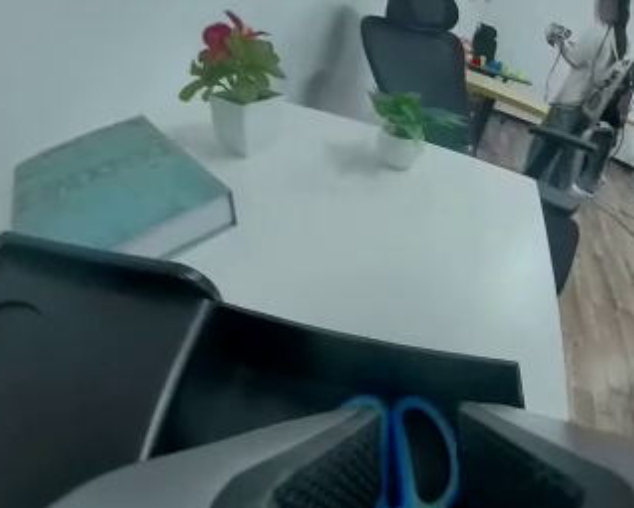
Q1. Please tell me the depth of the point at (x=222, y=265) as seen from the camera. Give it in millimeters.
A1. approximately 241 mm

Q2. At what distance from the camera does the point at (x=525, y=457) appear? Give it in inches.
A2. approximately 2.2 in

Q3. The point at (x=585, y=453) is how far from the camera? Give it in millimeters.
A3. approximately 42 mm

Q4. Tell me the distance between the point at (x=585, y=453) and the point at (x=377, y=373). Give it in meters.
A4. approximately 0.101 m

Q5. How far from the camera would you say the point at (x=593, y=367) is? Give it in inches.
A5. approximately 33.1 in

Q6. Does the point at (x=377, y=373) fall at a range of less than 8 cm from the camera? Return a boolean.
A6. false

